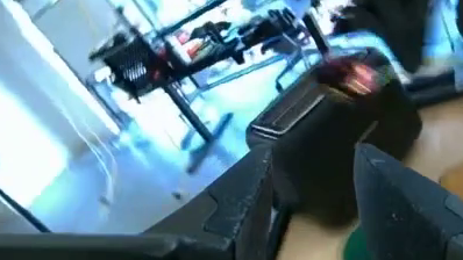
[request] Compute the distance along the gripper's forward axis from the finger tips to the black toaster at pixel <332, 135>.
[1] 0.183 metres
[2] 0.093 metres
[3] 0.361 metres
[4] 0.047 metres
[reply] 3
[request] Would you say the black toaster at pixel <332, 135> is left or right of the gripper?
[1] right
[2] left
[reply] 1
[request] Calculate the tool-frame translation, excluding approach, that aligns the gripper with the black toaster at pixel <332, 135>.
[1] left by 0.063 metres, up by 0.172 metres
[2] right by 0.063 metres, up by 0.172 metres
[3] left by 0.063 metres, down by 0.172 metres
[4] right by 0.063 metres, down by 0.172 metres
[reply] 4
